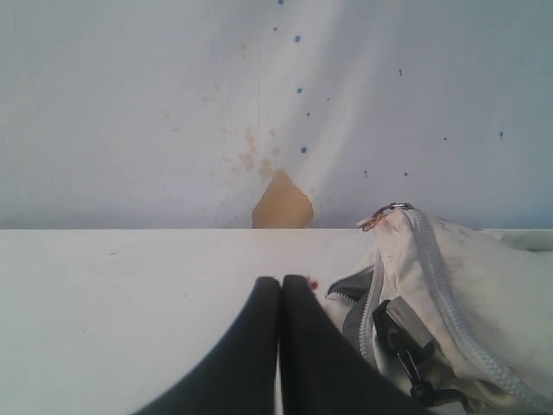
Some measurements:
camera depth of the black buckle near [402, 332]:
0.31 m
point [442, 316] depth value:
0.30 m
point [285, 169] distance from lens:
0.78 m
